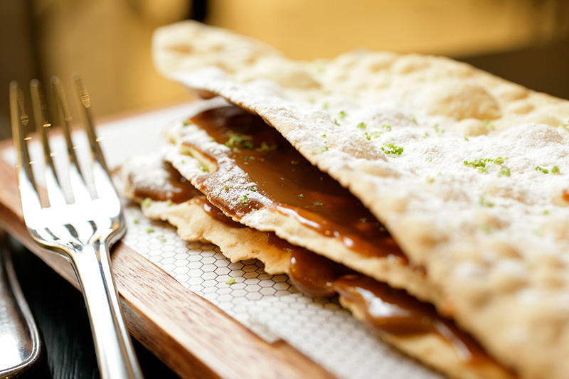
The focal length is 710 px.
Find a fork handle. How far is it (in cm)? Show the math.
Location: (105, 313)
Opposite edges: (87, 245), (122, 377)
Apparent size = √((122 − 87)² + (377 − 245)²) = 137 px
Real size ≈ 3.1 cm
Depth = focal length × real size ÷ apparent size = 710 × 3.1 ÷ 137 = 16.1 cm
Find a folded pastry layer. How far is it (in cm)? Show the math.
Location: (309, 273)
Opposite edges: (121, 171), (508, 375)
Apparent size = √((508 − 121)² + (375 − 171)²) = 437 px
Real size ≈ 10.4 cm
Depth = focal length × real size ÷ apparent size = 710 × 10.4 ÷ 437 = 16.9 cm
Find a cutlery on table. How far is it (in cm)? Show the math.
Location: (76, 218)
Opposite edges: (33, 82), (125, 376)
Apparent size = √((125 − 33)² + (376 − 82)²) = 308 px
Real size ≈ 8.5 cm
Depth = focal length × real size ÷ apparent size = 710 × 8.5 ÷ 308 = 19.6 cm
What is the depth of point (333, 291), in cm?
16.5
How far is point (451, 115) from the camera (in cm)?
21.7
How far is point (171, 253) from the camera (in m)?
0.192
